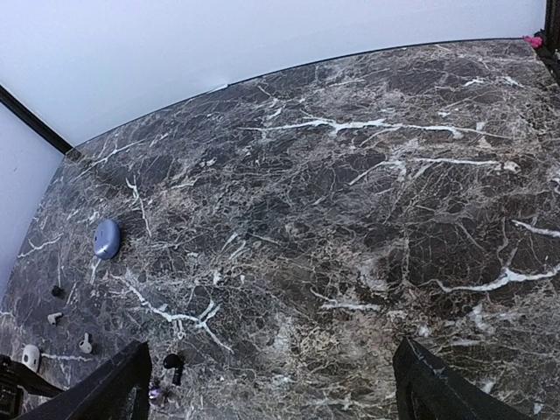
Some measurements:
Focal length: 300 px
### Is the surface at (x=139, y=259) more than 0.55 m from where the picture was taken?
A) Yes
B) No
B)

### Is the surface at (x=488, y=316) more than 0.1 m from where the picture was taken?
A) Yes
B) No
A)

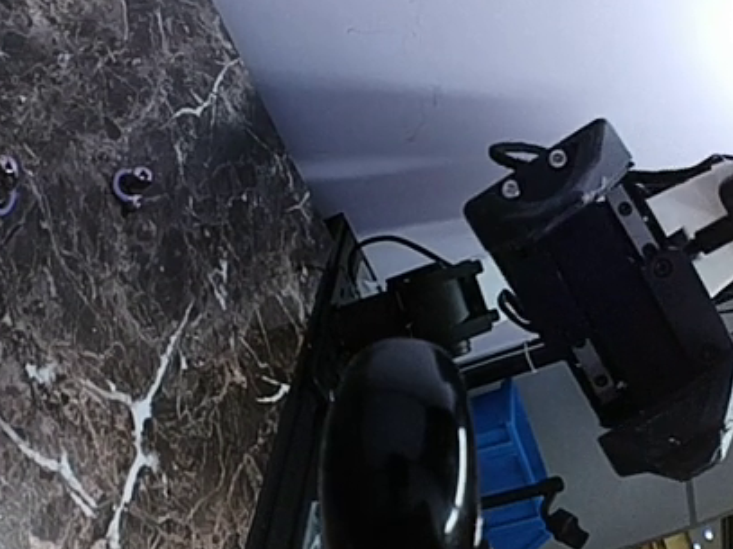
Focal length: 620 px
### Is the surface at (x=370, y=198) more than 1 m from where the picture was taken?
A) No
B) Yes
A)

### Is the surface at (x=465, y=486) more than 0.04 m from where the picture was taken?
A) Yes
B) No
A)

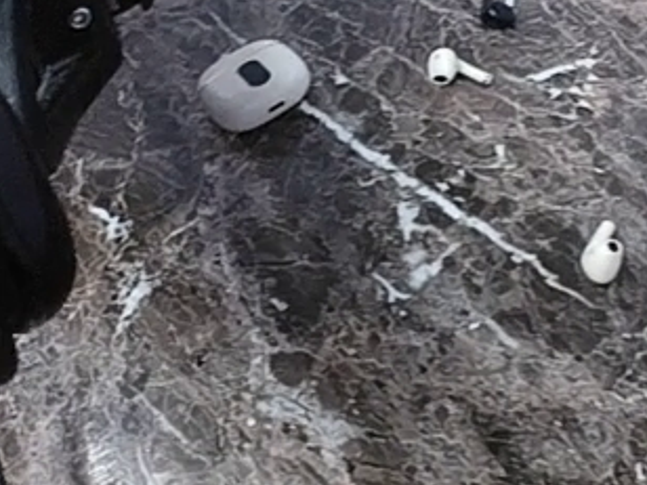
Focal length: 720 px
### Is the surface at (x=496, y=173) more than 0.2 m from where the picture was taken?
A) No
B) Yes
B)

### Is the surface at (x=24, y=294) more than 0.2 m from where the picture was taken?
A) No
B) Yes
A)

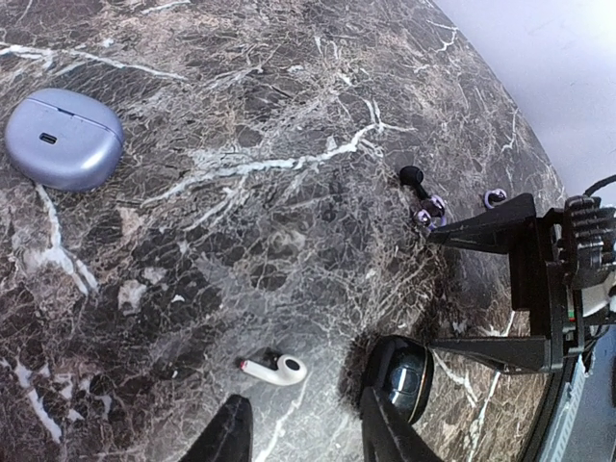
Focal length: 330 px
### Is the surface at (x=96, y=36) more than 0.3 m from where the picture was taken?
A) Yes
B) No
B)

### Is the surface at (x=383, y=304) more than 0.4 m from where the picture was taken?
A) No
B) Yes
A)

